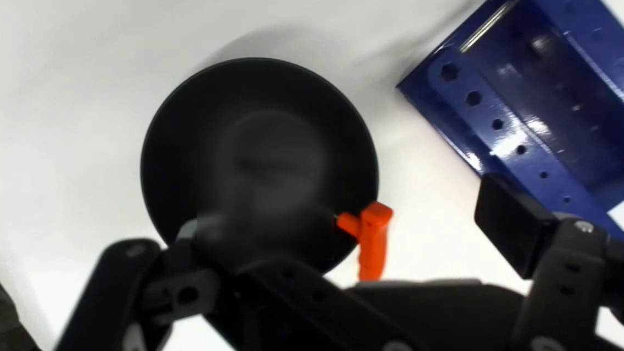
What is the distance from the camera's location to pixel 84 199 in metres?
0.410

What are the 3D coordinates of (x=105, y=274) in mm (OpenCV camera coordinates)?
(-48, 23, 93)

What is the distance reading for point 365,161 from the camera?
343 mm

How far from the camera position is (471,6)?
0.343 meters

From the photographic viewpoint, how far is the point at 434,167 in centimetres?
38.2

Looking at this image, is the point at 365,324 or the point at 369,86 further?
the point at 369,86

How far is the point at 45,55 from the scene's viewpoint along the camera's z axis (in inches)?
15.23

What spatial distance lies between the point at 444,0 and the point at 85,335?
361mm

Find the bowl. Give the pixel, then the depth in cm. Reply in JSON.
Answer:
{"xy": [264, 144], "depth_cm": 37.3}

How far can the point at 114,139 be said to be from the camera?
399mm

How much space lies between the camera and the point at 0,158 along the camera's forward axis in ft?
1.339

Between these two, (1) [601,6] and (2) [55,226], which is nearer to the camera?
(1) [601,6]

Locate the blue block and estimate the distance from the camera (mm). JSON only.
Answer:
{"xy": [545, 105], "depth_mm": 335}

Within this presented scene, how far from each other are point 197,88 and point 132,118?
0.356ft

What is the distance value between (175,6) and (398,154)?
0.249 meters

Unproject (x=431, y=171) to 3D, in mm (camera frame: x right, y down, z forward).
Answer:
(112, -4, 383)

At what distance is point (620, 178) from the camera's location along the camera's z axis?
13.16 inches

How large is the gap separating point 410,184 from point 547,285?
0.306m

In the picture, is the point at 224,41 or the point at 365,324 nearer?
the point at 365,324
